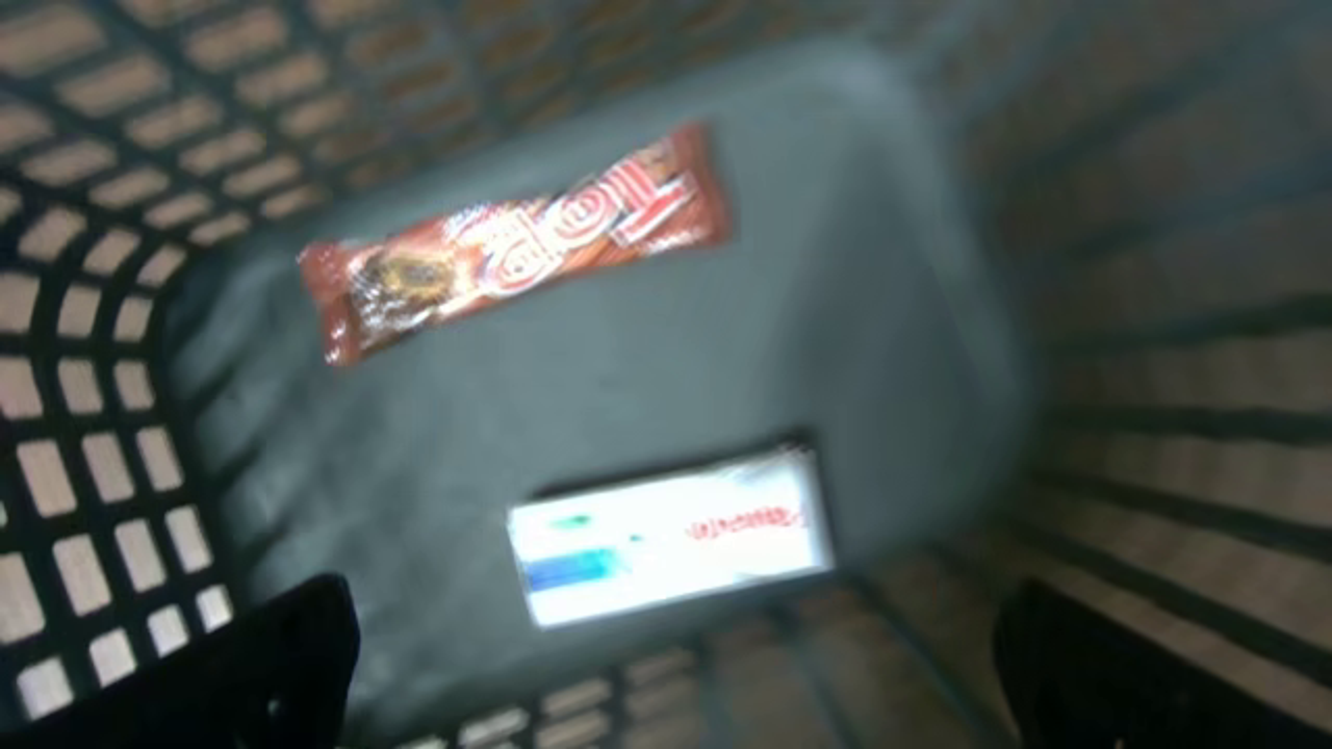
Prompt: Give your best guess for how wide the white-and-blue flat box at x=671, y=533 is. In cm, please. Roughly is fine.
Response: Maybe 5 cm.

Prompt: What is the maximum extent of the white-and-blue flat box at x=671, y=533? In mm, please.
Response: 133 mm.

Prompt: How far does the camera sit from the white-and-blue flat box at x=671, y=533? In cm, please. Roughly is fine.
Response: I'd estimate 29 cm.

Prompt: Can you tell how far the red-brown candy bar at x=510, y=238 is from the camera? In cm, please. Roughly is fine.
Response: Approximately 31 cm.

